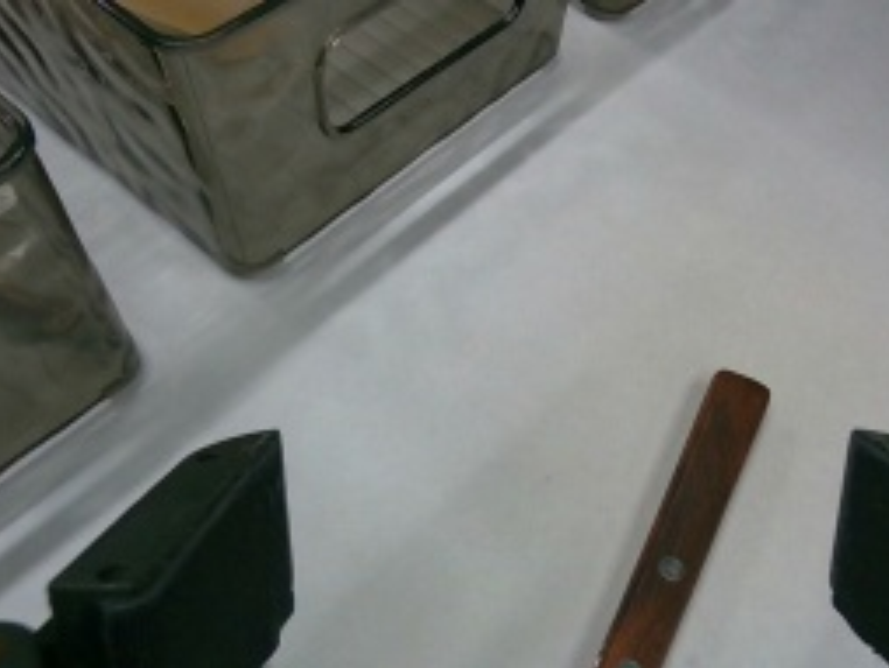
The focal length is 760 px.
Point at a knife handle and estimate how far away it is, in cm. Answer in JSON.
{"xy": [729, 421], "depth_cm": 20.0}
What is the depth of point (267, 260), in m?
0.216
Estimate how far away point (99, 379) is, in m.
0.187
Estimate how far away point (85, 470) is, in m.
0.186
